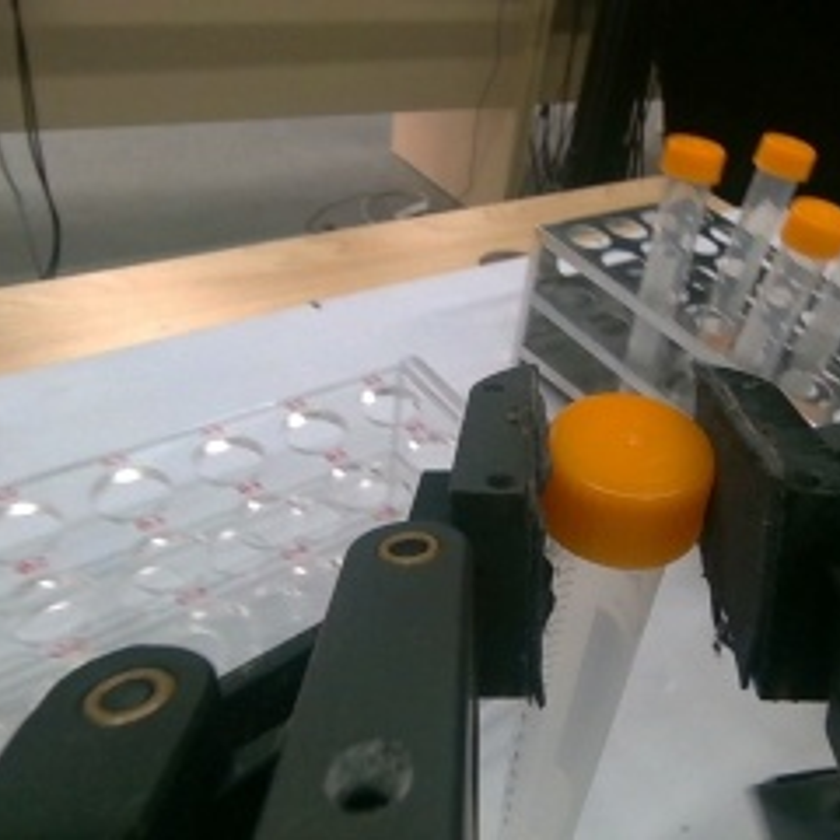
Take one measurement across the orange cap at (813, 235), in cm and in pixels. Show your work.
True size ≈ 1.8 cm
Edge pixels: (804, 254), (829, 204)
Size in the image = sqrt((829 - 804)^2 + (254 - 204)^2) = 56 px
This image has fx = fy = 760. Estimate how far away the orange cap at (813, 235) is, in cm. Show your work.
Depth = focal length * true size / size in the image = 760 * 1.8 / 56 = 24.4 cm
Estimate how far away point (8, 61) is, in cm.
116.5
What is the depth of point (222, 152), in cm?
215.6
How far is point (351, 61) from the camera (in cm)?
149.8
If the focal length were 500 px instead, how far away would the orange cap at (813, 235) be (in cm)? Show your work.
Depth = focal length * true size / size in the image = 500 * 1.8 / 56 = 16.1 cm
